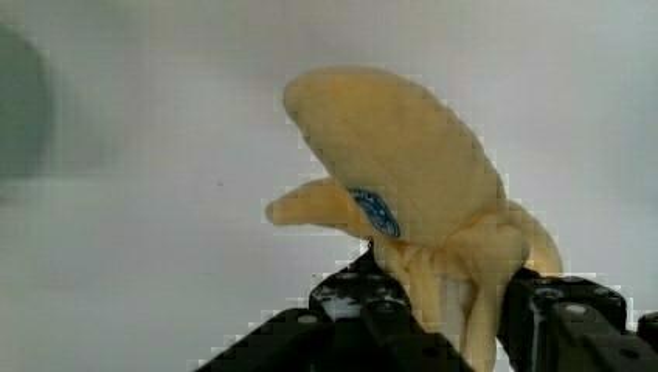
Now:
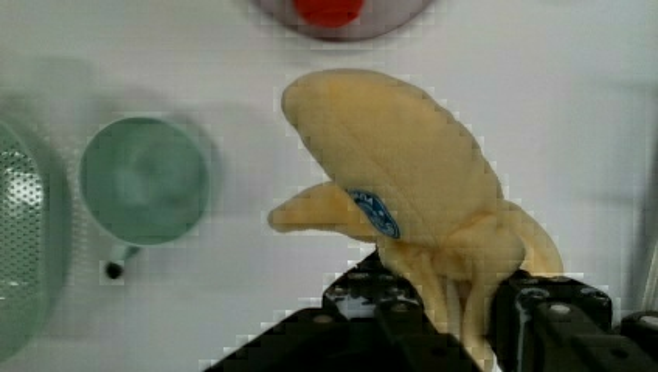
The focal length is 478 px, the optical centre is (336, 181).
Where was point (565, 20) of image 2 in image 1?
out of view
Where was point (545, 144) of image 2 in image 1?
out of view
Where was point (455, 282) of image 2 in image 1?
moved
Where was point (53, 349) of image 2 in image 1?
out of view
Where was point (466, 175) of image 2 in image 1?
moved
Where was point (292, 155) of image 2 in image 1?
hidden
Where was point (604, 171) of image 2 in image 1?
out of view
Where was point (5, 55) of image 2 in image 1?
out of view
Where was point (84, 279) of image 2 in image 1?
out of view
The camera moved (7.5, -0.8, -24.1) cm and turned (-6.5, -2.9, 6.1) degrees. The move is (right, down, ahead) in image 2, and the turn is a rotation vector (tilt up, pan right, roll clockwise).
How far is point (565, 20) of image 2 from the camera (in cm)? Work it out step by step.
Same point in image 1: out of view, so can't triangulate
Depth by eye ≈ 51.5 cm
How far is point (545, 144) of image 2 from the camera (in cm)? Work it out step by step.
Same point in image 1: out of view, so can't triangulate
Depth by eye ≈ 50.6 cm
